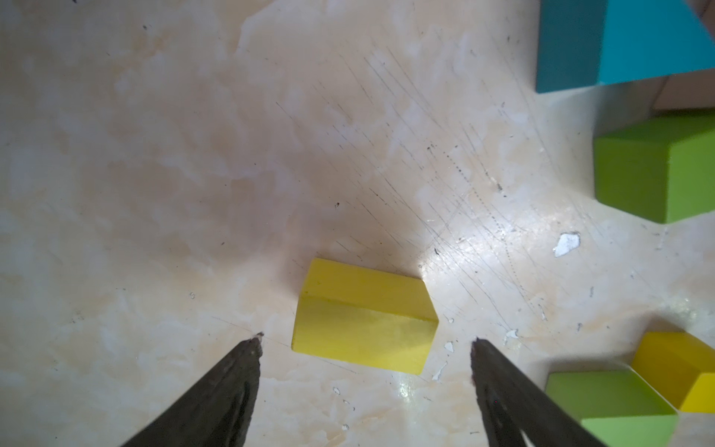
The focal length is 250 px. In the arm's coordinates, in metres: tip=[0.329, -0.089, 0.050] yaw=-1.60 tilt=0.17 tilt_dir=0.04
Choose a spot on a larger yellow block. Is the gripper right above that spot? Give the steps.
Larger yellow block: pixel (366, 315)
Spot straight below the gripper: (360, 335)
Offset right in the picture ~ 0.002 m
Offset up in the picture ~ 0.009 m
Picture right, in the arm's axes = (cos(yaw), sin(yaw)) = (cos(-1.60), sin(-1.60)) = (-0.029, -1.000)
Picture up, in the arm's axes = (-sin(yaw), cos(yaw)) = (1.000, -0.029)
Move = offset right * picture right + offset up * picture up = 0.002 * (-0.029, -1.000) + 0.009 * (1.000, -0.029) = (0.009, -0.002) m
Goal = tip + move = (0.329, -0.089) + (0.009, -0.002) = (0.338, -0.091) m
Distance to move = sqrt(0.009**2 + (-0.002)**2) = 0.009 m
Lined up (within 0.02 m)? 0.009 < 0.02, so yes
